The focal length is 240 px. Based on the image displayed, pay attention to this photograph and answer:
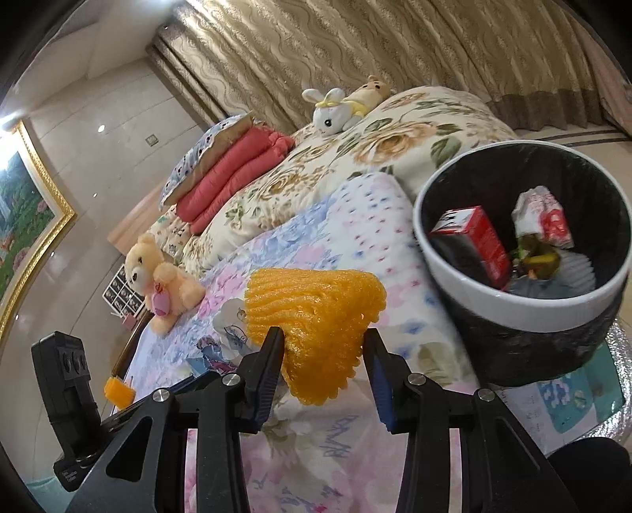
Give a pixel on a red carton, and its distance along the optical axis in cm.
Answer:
[477, 237], 16.4 cm

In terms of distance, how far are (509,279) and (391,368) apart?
0.602 ft

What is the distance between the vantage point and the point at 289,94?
127.9 centimetres

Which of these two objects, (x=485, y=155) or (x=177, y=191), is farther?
(x=177, y=191)

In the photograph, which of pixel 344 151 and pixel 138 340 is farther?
pixel 138 340

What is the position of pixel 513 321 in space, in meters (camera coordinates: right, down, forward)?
(0.110, 0.029, 0.104)

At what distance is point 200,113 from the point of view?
4.892 ft

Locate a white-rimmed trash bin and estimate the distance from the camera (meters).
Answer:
[517, 300], 0.094 meters

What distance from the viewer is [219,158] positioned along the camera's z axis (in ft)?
2.858

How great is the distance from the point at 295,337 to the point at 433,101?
0.667 m

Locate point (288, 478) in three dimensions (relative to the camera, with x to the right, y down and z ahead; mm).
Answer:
(-24, 151, 128)

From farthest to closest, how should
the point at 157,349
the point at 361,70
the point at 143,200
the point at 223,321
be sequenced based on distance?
the point at 143,200 → the point at 361,70 → the point at 157,349 → the point at 223,321

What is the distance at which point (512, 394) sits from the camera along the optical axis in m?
0.127

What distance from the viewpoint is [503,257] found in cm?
17.5

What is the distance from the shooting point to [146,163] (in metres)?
1.255

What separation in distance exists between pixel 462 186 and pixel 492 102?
1363mm

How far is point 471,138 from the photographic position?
0.299 metres

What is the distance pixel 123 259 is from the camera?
1056mm

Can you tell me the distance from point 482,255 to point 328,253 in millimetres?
184

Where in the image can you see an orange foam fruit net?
(316,316)
